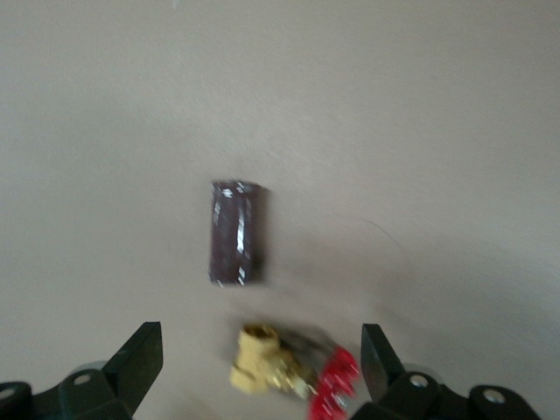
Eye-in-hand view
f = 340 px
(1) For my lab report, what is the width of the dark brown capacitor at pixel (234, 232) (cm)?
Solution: 2.7 centimeters.
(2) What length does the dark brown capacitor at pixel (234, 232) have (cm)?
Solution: 6.3 centimeters.
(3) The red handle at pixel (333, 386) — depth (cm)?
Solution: 17.5 centimeters.
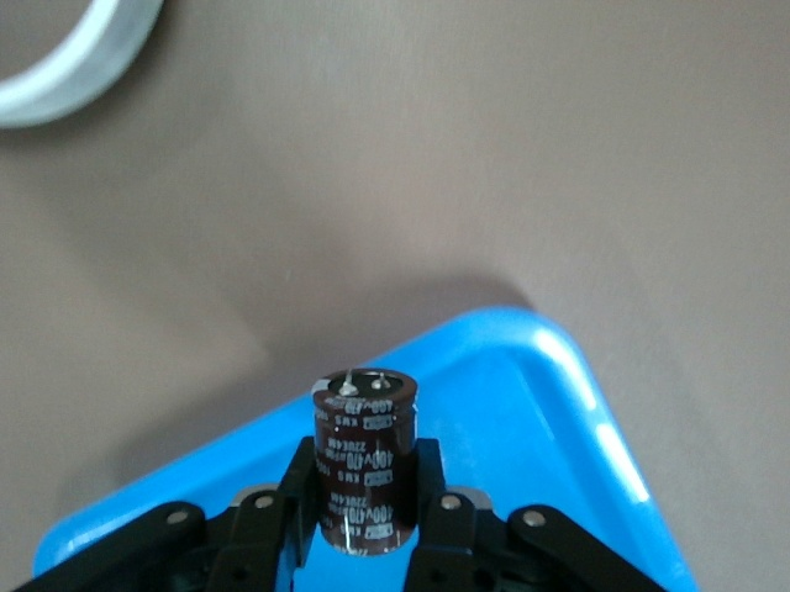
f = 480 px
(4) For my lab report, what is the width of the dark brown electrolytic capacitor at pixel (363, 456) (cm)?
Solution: 2.7 centimeters.
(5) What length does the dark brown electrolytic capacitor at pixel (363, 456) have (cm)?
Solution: 5.1 centimeters.
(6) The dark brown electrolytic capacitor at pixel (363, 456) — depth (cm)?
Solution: 12.5 centimeters.
